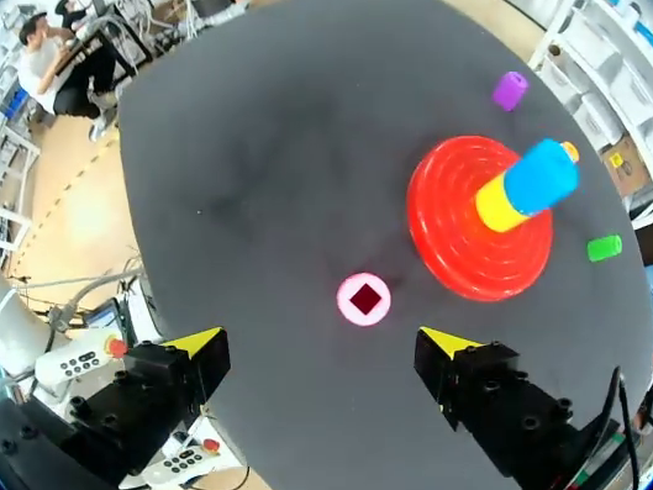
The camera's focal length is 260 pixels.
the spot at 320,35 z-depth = 30.4 cm
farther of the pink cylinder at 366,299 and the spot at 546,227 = the spot at 546,227
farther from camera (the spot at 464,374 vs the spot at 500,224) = the spot at 500,224
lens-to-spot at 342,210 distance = 24.2 cm
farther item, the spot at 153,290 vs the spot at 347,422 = the spot at 153,290
